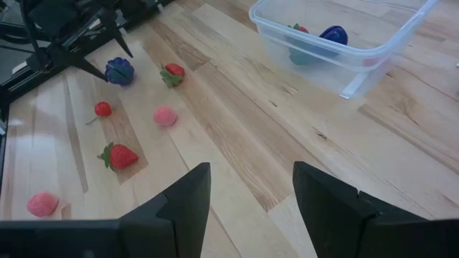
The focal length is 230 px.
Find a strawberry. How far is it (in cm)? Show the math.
Position in the image: (118, 157)
Edge pixels: (106, 146), (126, 166)
Size in pixels = sqrt((126 - 106)^2 + (166 - 146)^2) = 28 px
Physical size ≈ 3.9 cm
Depth = focal length * physical size / size in pixels = 230 * 3.9 / 28 = 32.0 cm
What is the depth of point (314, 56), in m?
0.261
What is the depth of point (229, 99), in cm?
33.9
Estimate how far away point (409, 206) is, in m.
0.203
